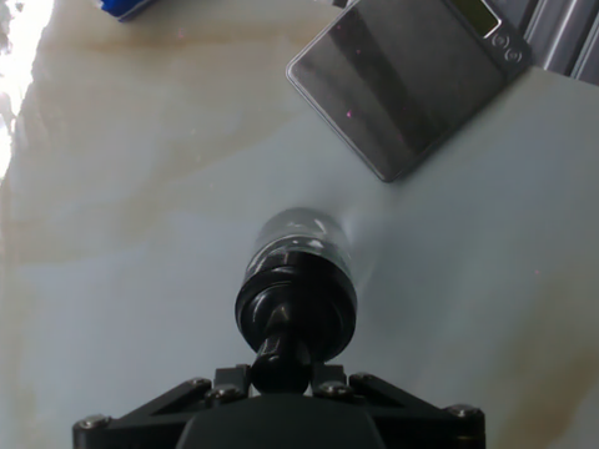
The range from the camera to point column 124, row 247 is 16.0 inches.
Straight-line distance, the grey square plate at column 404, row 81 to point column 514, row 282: 6.4 inches.
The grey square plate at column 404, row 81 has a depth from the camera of 14.3 inches.
